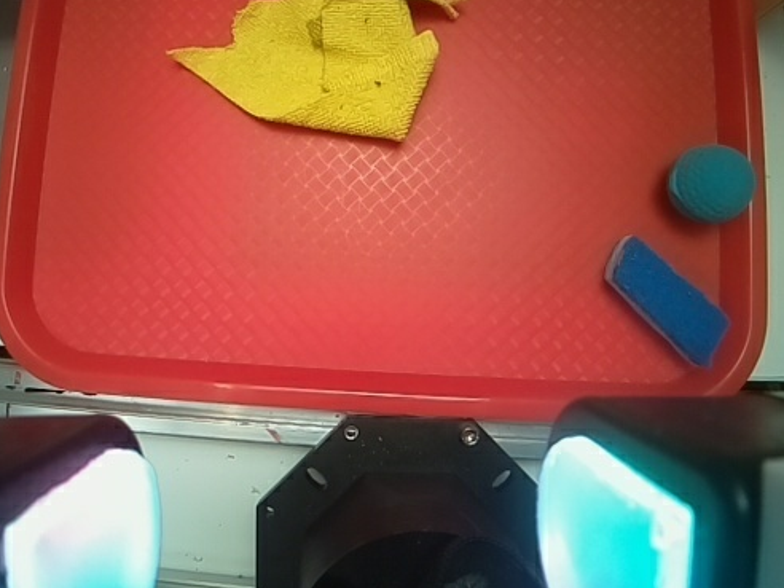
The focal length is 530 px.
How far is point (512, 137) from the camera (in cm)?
28.4
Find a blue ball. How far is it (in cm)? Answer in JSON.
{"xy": [709, 182], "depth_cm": 25.0}
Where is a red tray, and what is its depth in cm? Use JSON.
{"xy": [327, 348], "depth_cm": 27.7}
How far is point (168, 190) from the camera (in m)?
0.284
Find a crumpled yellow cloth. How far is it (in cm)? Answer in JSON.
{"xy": [321, 61], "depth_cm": 28.4}
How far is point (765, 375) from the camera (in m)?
0.276
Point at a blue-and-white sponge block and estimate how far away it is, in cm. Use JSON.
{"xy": [666, 301], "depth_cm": 25.9}
